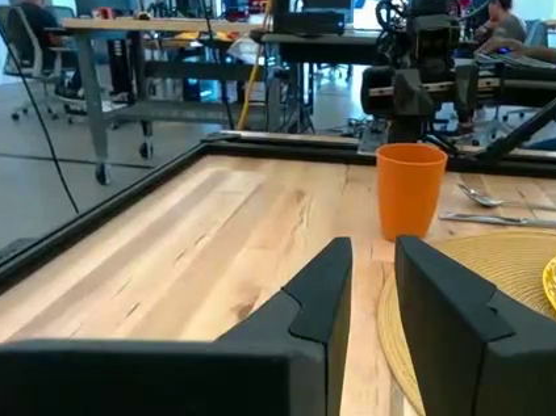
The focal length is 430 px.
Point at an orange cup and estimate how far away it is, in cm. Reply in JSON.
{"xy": [406, 173], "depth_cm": 44.7}
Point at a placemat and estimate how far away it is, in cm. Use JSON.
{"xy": [506, 256], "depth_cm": 46.8}
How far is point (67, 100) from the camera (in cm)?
428.9
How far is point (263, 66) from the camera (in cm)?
124.9
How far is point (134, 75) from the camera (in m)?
3.334
